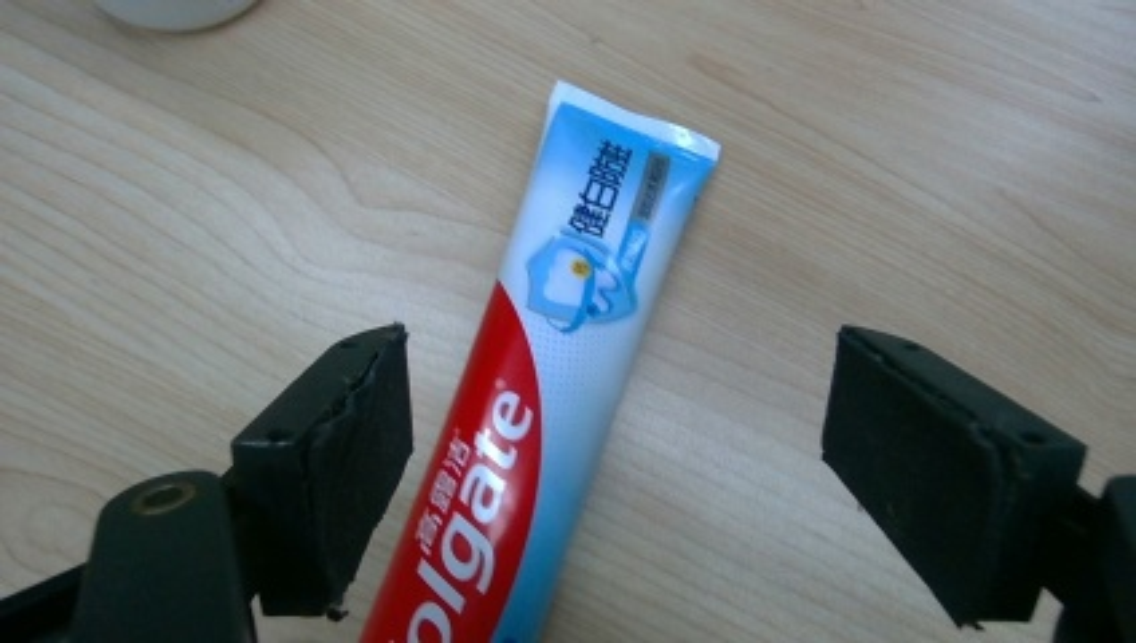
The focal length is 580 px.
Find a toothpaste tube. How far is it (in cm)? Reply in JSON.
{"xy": [625, 167], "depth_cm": 17.9}
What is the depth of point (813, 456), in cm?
17.0
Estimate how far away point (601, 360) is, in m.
0.15
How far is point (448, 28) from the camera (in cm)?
21.1
